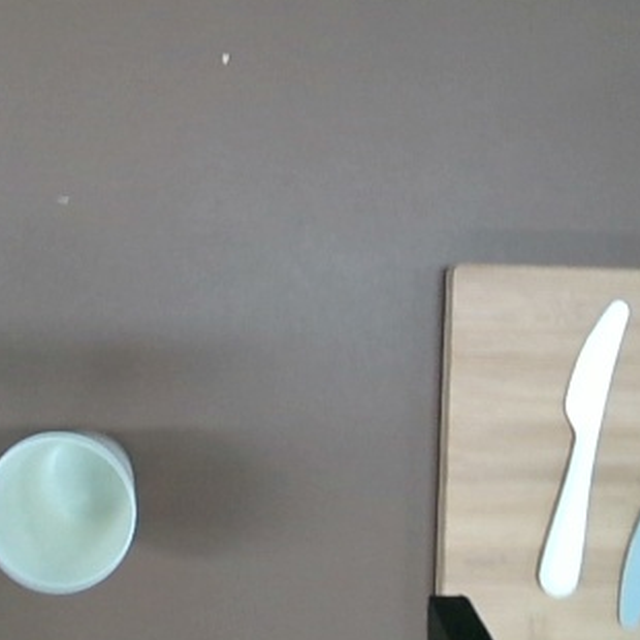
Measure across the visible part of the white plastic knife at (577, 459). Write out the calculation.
Physical span ≈ 17.0 cm
Endpoints: (552, 596), (606, 308)
Apparent span = sqrt((606 - 552)^2 + (596 - 308)^2) = 293 px
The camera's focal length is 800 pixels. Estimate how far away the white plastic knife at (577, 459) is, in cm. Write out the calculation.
Distance from the camera = focal length * physical span / apparent span = 800 * 17.0 / 293 = 46.4 cm
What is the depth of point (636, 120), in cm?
47.9
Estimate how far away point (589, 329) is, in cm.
46.2
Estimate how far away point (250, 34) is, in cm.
47.3
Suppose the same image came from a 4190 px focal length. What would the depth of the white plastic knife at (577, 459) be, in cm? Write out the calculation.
Distance from the camera = focal length * physical span / apparent span = 4190 * 17.0 / 293 = 243.1 cm
